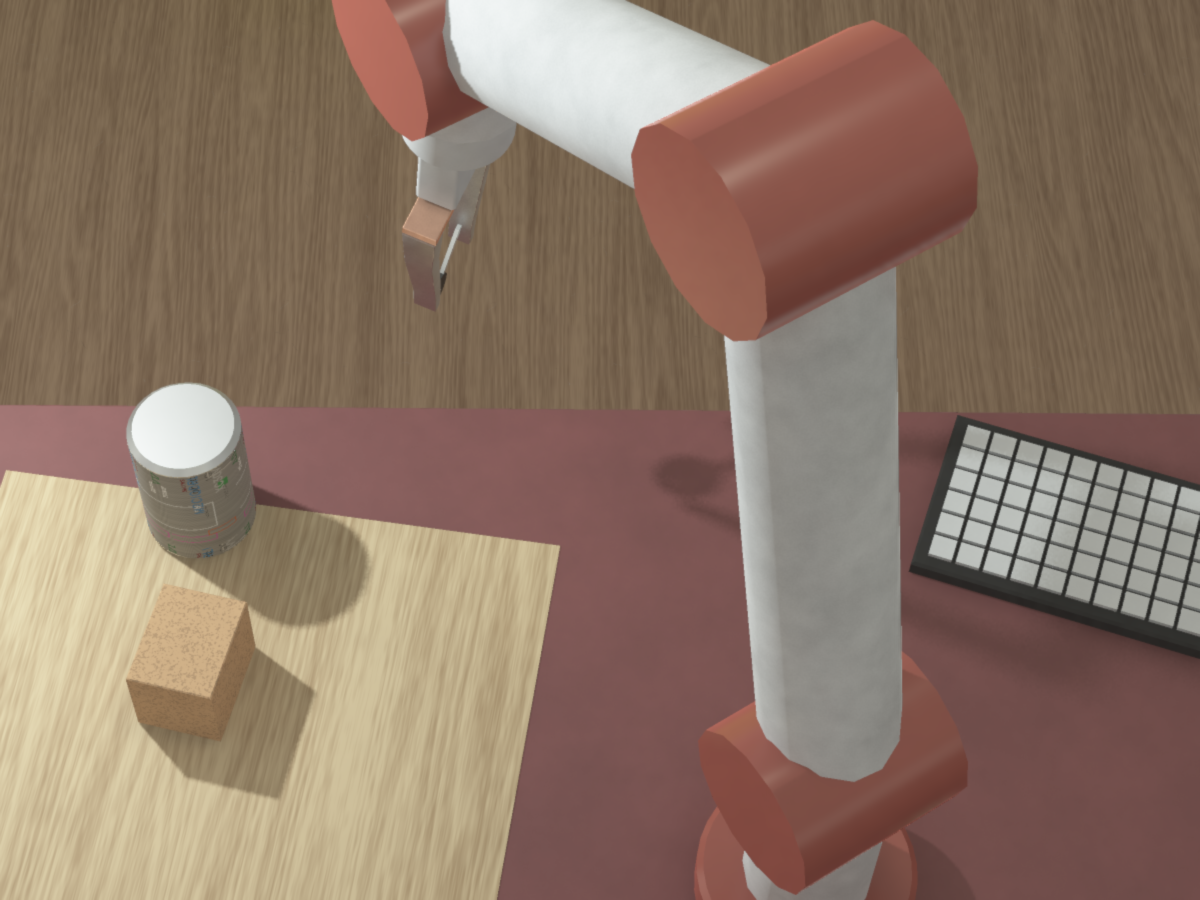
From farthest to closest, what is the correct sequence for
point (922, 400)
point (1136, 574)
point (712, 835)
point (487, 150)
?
point (922, 400) > point (1136, 574) > point (712, 835) > point (487, 150)

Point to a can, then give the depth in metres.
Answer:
(192, 469), 1.542 metres

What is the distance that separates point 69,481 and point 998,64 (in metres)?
1.615

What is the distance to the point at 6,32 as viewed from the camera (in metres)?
2.932

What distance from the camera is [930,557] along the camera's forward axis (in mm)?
1631

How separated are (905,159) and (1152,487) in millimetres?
709

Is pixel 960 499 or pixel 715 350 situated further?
pixel 715 350

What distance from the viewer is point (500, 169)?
9.293 feet

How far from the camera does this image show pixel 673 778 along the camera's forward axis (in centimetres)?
155.2

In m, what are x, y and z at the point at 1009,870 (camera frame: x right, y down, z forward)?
(0.259, 0.266, 1.522)

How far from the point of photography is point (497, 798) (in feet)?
5.053

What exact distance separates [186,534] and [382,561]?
133 mm

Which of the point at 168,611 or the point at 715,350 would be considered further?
the point at 715,350

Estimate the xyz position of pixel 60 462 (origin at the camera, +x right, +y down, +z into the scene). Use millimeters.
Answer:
(-375, 9, 1673)

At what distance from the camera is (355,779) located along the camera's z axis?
1.545m

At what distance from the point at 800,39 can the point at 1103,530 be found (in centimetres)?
143.2

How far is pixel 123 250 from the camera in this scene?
9.032 ft

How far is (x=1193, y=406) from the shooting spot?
2.670 meters
